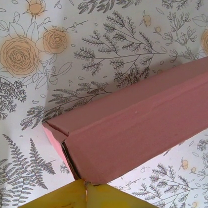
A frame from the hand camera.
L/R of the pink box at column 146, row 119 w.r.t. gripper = right
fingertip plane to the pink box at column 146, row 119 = 0.023 m
